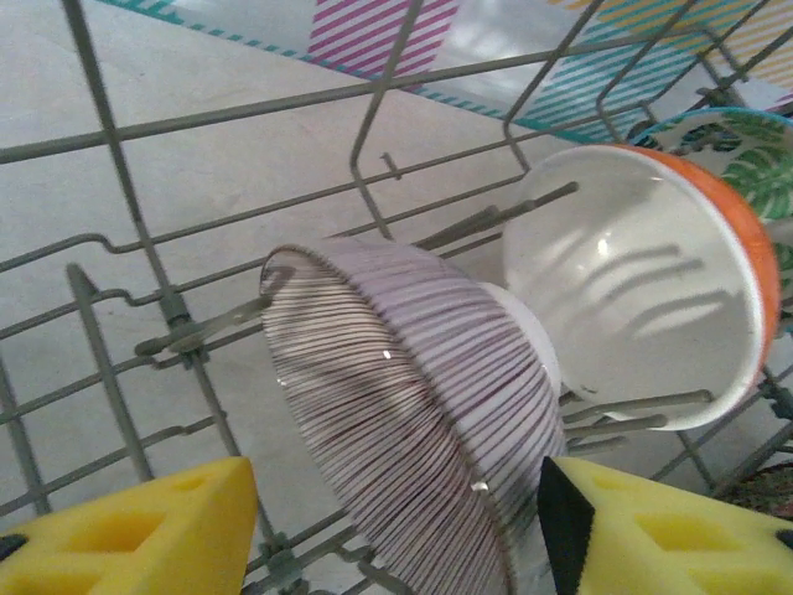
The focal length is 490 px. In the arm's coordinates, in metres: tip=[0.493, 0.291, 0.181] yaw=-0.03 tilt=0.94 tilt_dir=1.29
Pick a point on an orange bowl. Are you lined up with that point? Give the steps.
Orange bowl: at (631, 273)
Spot straight below the gripper: (294, 508)
Gap right in the image ≈ 0.135 m
Gap up in the image ≈ 0.097 m
Image right, in the arm's axes = (cos(yaw), sin(yaw)) = (cos(-0.03), sin(-0.03)) = (1.000, -0.030)
Image up, in the arm's axes = (-sin(yaw), cos(yaw)) = (0.030, 1.000)
Move = gap right × image right + gap up × image up = 0.135 × (1.000, -0.030) + 0.097 × (0.030, 1.000) = (0.138, 0.093) m
Target = tip + move = (0.493, 0.291) + (0.138, 0.093) = (0.631, 0.384) m
Distance to move = √(0.138² + 0.093²) = 0.166 m
Lined up (within 0.02 m)? 0.166 ≥ 0.02, so no
